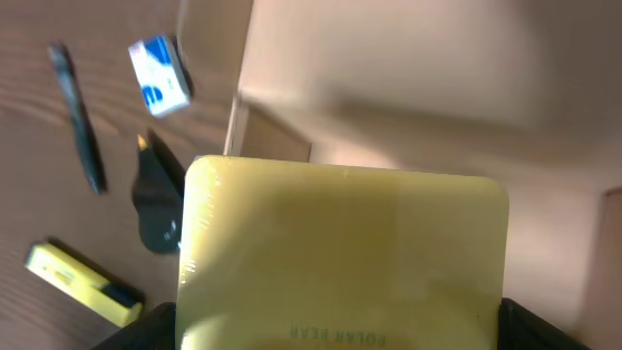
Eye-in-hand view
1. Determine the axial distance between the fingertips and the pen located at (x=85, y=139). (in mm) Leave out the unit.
220
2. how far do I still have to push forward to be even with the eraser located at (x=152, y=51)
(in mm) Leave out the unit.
223
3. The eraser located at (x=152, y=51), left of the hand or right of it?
left
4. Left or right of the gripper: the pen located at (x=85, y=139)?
left
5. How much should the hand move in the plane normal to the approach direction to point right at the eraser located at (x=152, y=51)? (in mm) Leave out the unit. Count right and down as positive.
-136, -60
